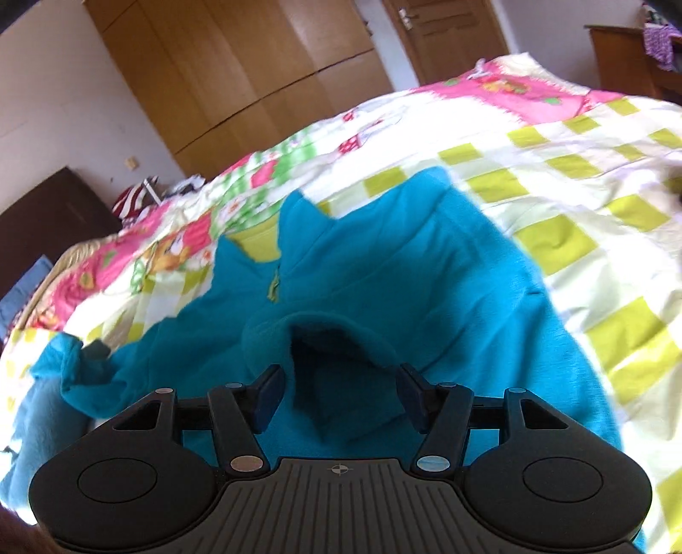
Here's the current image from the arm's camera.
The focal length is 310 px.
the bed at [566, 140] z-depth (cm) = 31.9
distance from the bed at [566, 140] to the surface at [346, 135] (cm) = 49.6
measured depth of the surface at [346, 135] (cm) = 68.1
